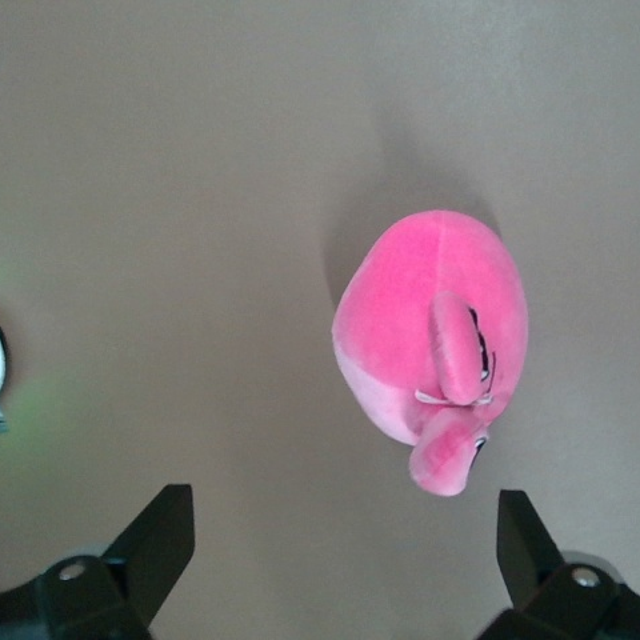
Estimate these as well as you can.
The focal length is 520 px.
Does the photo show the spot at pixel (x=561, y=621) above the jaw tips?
no
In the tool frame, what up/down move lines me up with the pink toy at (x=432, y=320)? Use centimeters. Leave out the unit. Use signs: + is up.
5.4
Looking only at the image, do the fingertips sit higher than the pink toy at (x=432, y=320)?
no
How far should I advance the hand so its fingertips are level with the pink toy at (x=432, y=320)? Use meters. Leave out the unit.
0.132
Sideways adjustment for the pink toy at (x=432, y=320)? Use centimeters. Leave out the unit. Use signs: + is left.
-4.1
